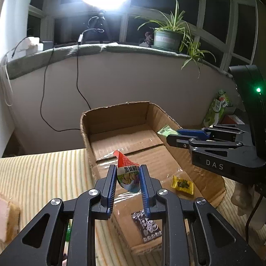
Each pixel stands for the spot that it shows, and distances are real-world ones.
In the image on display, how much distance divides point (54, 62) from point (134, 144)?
41.2cm

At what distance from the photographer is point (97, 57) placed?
0.39m

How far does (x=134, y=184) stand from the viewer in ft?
0.34

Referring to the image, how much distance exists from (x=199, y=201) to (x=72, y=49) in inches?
19.92

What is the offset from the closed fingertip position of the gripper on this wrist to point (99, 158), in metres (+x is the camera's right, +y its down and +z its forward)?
(-0.058, 0.010, 0.101)

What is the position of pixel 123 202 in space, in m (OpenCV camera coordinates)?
(-0.014, 0.107, 0.173)

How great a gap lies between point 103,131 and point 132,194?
0.16 meters

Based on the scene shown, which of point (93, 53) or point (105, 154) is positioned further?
point (93, 53)

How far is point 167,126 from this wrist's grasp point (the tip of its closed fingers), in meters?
0.12

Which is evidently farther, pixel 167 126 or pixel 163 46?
pixel 163 46

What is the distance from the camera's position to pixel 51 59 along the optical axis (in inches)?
12.97

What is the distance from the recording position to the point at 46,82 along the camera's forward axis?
14.60 inches

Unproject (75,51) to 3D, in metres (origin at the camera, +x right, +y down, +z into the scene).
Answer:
(-0.199, -0.291, 0.344)

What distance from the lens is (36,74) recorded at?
337mm

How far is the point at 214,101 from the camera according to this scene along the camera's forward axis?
0.70 m

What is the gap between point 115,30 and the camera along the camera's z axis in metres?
0.89

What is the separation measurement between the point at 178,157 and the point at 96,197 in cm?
20.8

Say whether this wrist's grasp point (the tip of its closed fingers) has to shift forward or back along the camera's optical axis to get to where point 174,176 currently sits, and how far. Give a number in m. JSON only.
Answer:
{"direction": "forward", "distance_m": 0.076}

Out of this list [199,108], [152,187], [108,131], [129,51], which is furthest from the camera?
[199,108]

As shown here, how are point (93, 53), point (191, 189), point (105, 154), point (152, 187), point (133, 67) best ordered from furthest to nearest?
point (133, 67) > point (93, 53) > point (105, 154) > point (191, 189) > point (152, 187)

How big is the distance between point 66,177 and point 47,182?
39 millimetres

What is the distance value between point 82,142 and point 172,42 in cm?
66.8

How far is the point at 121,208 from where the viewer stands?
164mm

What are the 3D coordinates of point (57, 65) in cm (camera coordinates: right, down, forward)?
(-27.2, -25.3, 35.2)

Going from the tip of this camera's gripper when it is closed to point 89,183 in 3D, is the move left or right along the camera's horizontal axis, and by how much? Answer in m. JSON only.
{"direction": "left", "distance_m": 0.068}

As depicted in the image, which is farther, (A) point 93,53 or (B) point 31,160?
(A) point 93,53

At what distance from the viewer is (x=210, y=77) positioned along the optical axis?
58.9cm
